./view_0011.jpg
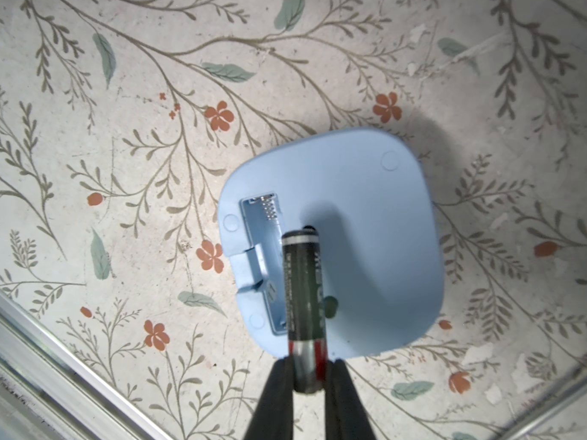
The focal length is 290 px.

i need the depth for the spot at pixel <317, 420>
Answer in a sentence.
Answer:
The spot at pixel <317, 420> sits 18.1 centimetres from the camera.
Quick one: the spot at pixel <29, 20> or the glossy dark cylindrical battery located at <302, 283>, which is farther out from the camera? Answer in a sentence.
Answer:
Measured from the camera, the farther of the glossy dark cylindrical battery located at <302, 283> and the spot at pixel <29, 20> is the spot at pixel <29, 20>.
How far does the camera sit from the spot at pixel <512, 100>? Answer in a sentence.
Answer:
The range from the camera to the spot at pixel <512, 100> is 13.0 centimetres.
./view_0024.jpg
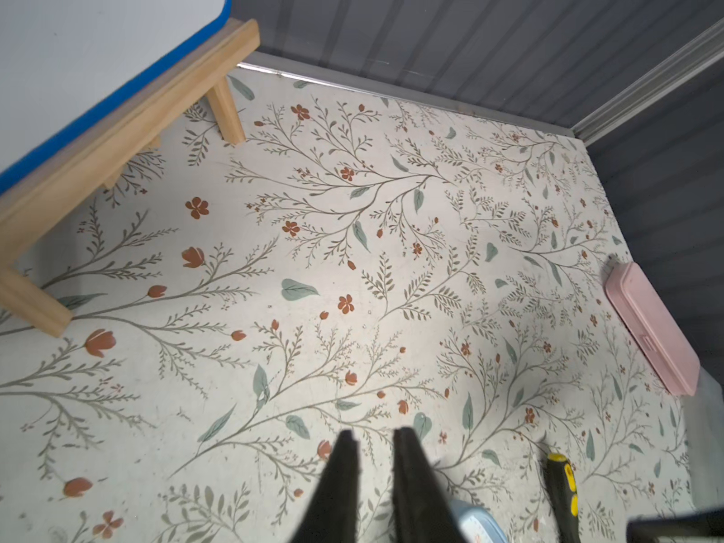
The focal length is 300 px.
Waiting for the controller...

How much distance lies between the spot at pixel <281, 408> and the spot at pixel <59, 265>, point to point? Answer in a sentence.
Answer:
Taking depth into account, the spot at pixel <281, 408> and the spot at pixel <59, 265> are 16.9 centimetres apart.
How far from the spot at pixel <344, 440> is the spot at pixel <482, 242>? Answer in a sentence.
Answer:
Measured in 3D, the distance from the spot at pixel <482, 242> to the spot at pixel <344, 440> is 34.6 centimetres.
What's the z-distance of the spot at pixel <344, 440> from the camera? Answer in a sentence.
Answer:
The camera is separated from the spot at pixel <344, 440> by 8.6 centimetres.
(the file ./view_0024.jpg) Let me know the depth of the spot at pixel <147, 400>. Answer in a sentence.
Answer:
Along the camera's viewing axis, the spot at pixel <147, 400> is 19.9 centimetres out.
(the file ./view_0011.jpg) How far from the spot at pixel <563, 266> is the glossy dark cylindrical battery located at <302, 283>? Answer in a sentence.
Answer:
The distance of the glossy dark cylindrical battery located at <302, 283> from the spot at pixel <563, 266> is about 14.3 centimetres.
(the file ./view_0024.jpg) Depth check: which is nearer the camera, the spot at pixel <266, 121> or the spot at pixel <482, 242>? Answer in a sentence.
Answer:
In the depth comparison of the spot at pixel <266, 121> and the spot at pixel <482, 242>, the closer one is the spot at pixel <266, 121>.
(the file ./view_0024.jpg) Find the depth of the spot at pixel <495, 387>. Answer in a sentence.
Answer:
The spot at pixel <495, 387> has a depth from the camera of 32.3 centimetres.
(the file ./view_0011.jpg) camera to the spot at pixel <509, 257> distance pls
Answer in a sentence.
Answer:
Judging by eye, the spot at pixel <509, 257> is 14.2 centimetres from the camera.
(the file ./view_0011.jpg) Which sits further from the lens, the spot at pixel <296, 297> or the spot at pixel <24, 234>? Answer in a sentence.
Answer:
Of the spot at pixel <24, 234> and the spot at pixel <296, 297>, the one with the larger depth is the spot at pixel <24, 234>.
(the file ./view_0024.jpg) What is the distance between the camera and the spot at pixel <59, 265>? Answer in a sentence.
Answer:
The image puts the spot at pixel <59, 265> at a depth of 20.0 centimetres.
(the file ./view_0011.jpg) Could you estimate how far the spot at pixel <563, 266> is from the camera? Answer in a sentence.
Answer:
Judging by eye, the spot at pixel <563, 266> is 13.8 centimetres from the camera.
